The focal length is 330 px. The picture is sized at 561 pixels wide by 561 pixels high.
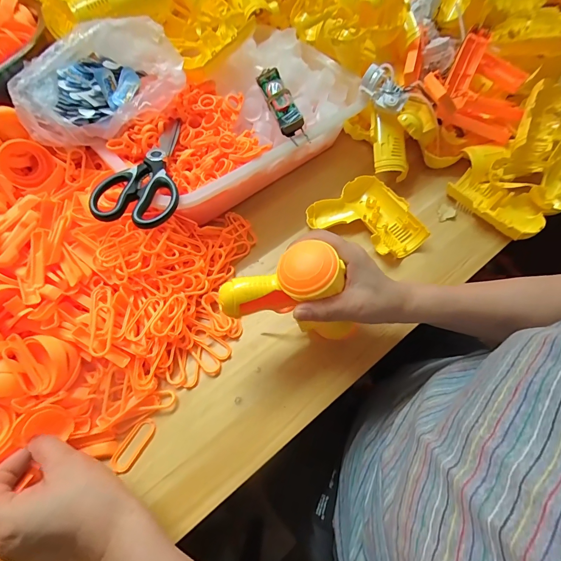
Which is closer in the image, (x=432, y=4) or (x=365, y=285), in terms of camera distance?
(x=365, y=285)

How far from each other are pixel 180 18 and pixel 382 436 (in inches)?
26.99

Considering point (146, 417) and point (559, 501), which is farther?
point (146, 417)

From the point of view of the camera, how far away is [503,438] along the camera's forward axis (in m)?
0.21

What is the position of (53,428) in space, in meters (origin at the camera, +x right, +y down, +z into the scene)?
(-0.213, 0.139, 0.306)

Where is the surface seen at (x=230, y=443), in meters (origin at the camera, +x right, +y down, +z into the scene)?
(-0.052, 0.171, 0.343)

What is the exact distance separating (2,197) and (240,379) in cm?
34.9

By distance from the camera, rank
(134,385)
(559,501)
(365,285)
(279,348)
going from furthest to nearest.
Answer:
(279,348) → (134,385) → (365,285) → (559,501)

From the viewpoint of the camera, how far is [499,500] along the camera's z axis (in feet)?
0.59

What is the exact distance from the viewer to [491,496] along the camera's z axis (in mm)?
186

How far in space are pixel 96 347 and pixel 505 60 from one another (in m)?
0.70

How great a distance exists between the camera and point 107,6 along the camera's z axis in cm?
43.6

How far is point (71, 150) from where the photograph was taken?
1.374ft

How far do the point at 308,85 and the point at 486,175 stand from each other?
302mm

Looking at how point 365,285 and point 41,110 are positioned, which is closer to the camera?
point 365,285

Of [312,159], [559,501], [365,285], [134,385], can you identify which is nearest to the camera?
[559,501]

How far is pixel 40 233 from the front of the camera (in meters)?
0.35

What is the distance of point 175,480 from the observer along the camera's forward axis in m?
0.33

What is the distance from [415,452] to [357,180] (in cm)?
35.4

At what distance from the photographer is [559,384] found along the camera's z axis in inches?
8.54

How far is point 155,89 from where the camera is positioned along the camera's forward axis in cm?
39.1

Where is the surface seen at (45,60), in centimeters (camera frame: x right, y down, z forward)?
(-27.0, -25.3, 37.5)

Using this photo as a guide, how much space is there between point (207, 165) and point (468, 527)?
41.9 centimetres
